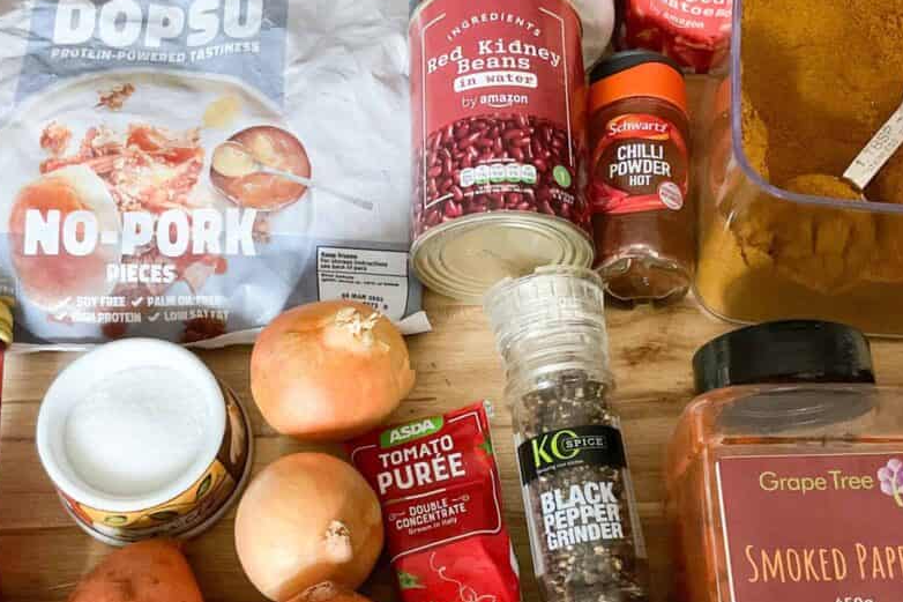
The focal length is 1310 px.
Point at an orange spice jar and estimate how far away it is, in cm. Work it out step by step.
Position in the image: (641, 178)
Edges: (633, 51), (647, 301)
Span in pixels = sqrt((647 - 633)^2 + (301 - 51)^2) = 250 px
Actual span ≈ 9.4 cm
Distance from the camera = focal length * actual span / span in pixels = 1310 * 9.4 / 250 = 49.3 cm
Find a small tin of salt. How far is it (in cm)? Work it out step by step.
Position in the image: (143, 441)
Edges: (44, 400), (244, 483)
Span in pixels = sqrt((244 - 44)^2 + (483 - 400)^2) = 217 px
Actual span ≈ 7.4 cm
Distance from the camera = focal length * actual span / span in pixels = 1310 * 7.4 / 217 = 44.7 cm
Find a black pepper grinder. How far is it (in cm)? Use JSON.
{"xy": [569, 452], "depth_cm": 45.4}
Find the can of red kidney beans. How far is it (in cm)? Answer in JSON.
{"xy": [497, 134], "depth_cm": 47.3}
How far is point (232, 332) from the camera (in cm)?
51.0
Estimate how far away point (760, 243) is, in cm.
47.1
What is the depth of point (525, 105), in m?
0.477
